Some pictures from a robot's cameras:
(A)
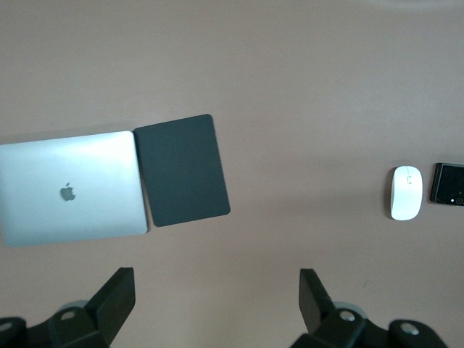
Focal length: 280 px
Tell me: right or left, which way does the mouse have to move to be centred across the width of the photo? left
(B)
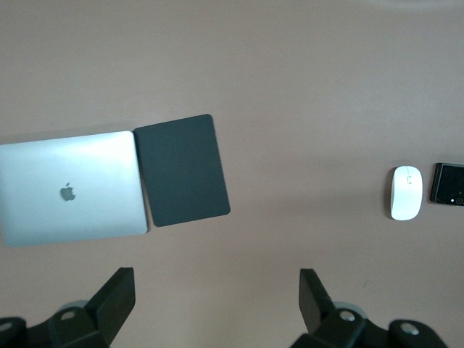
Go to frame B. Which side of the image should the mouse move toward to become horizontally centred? left
